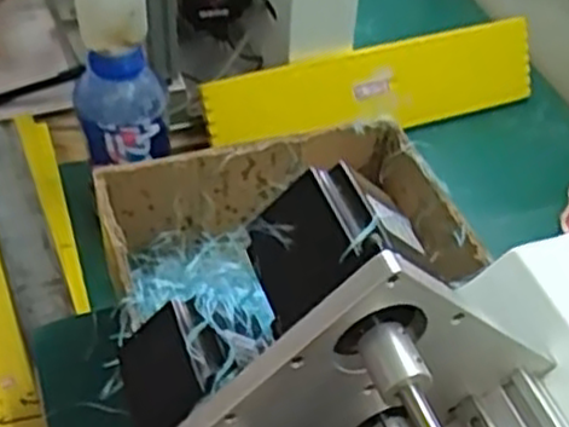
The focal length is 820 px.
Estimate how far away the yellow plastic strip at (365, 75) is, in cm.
79.1
